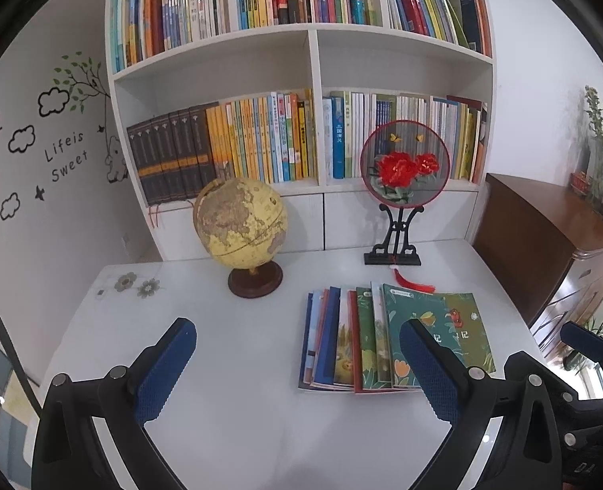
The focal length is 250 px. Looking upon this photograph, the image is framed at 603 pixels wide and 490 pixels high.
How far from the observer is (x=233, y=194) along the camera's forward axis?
1.418 ft

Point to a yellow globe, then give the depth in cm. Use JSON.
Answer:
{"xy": [240, 223], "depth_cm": 42.3}

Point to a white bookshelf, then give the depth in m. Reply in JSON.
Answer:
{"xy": [315, 63], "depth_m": 0.413}

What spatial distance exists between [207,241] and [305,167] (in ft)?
1.051

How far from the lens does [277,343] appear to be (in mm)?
452

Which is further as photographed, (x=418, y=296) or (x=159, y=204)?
(x=159, y=204)

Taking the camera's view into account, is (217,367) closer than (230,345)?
Yes

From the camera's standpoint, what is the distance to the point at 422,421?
0.292 meters

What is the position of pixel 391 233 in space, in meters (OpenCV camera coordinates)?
(0.224, -0.030, 0.581)

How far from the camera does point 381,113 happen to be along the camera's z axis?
1.723 feet

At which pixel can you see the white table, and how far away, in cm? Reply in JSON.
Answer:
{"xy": [238, 413], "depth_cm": 33.3}

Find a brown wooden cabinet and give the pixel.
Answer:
(538, 231)

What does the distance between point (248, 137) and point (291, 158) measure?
4.75 inches

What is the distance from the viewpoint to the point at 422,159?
1.521 feet

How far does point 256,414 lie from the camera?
0.333 metres

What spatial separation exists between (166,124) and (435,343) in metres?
0.634

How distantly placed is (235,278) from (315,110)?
436 mm

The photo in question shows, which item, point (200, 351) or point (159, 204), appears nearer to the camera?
point (200, 351)

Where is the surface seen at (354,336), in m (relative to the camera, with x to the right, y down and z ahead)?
(0.096, 0.164, 0.411)

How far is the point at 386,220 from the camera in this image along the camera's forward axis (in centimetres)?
65.0

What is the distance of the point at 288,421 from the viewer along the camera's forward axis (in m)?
0.321

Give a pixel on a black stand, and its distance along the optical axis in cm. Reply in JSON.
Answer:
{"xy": [397, 257], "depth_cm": 61.8}
